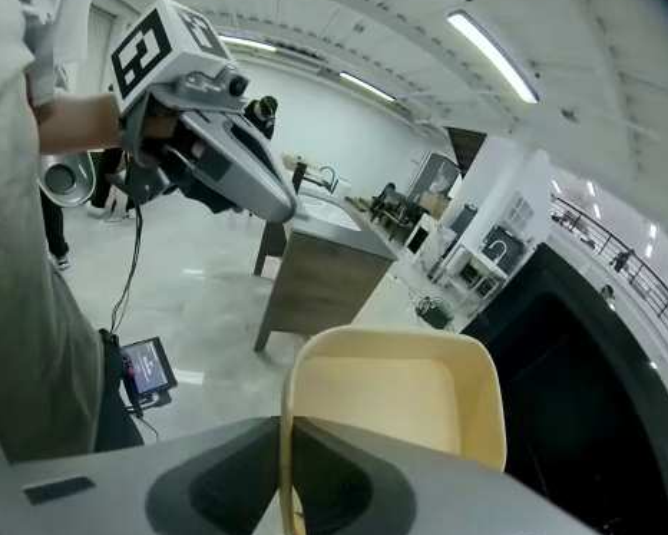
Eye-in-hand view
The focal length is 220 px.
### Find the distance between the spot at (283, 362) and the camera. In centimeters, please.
109.7 cm

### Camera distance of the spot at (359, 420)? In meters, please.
0.126 m

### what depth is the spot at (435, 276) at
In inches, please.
134.4 in

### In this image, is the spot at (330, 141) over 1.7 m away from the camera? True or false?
True

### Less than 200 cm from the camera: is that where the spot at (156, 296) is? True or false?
True

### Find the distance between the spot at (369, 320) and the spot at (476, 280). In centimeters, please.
222.3 cm

